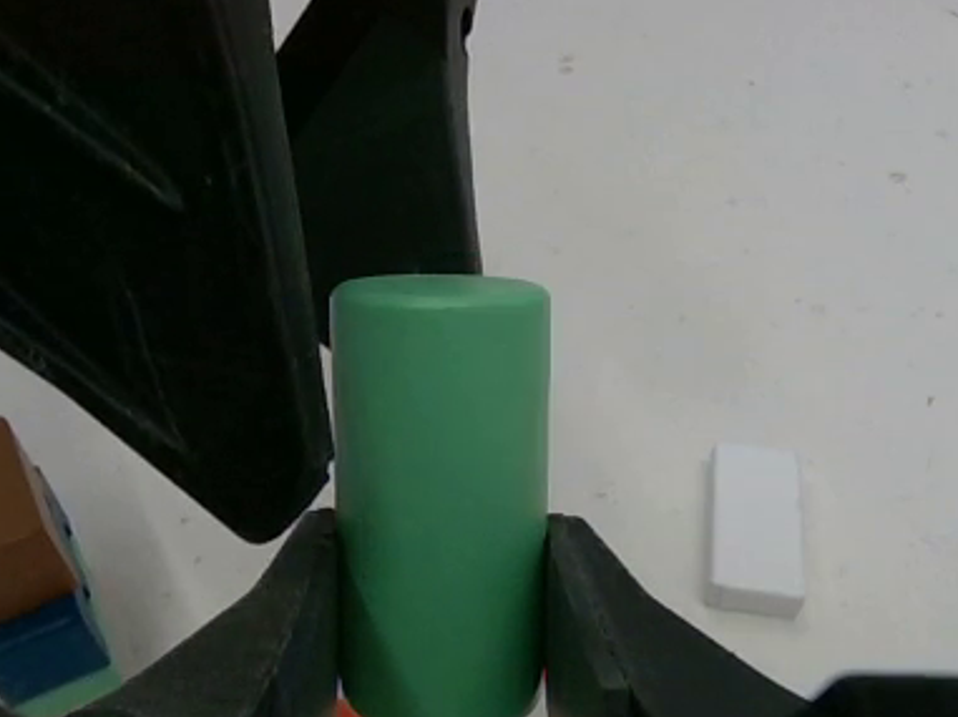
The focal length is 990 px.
Prompt: If a box is put right beside the green cylinder seen at x=438, y=358 on its left-hand side in the picture, is it horizontally closer to the white block seen at x=758, y=539 than the green cylinder seen at x=438, y=358 is?
Response: No

Prompt: Picture this frame reflected across its horizontal center line. On which side of the green cylinder seen at x=438, y=358, right or left, does the white block seen at x=758, y=539 land?
Response: Right

Prompt: To get the white block seen at x=758, y=539 sharp after focusing on the green cylinder seen at x=438, y=358, would the focus have to move closer in?
Response: No

Prompt: If the camera may only move in a straight line, which of the green cylinder seen at x=438, y=358 or the white block seen at x=758, y=539 is the longer trip to bump?
Response: The white block

